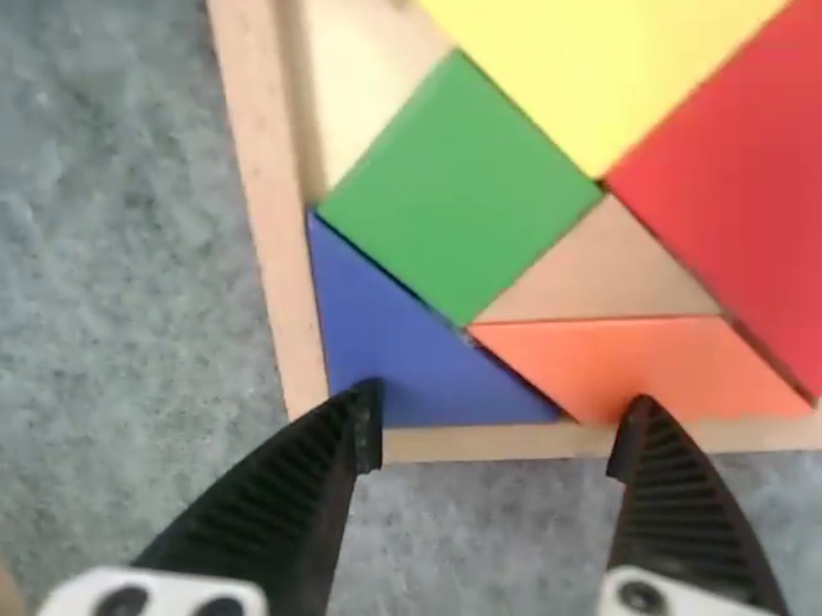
distance camera the blue triangle
[cm] -> About 11.8 cm
Quick check: width of the green square? [cm] -> About 3.6 cm
Where along the depth axis is the green square, counting from the camera? [cm] -> About 10.1 cm
How much distance lies between the blue triangle at x=400, y=353 and the green square at x=456, y=186, point to point? [cm] -> About 3.6 cm
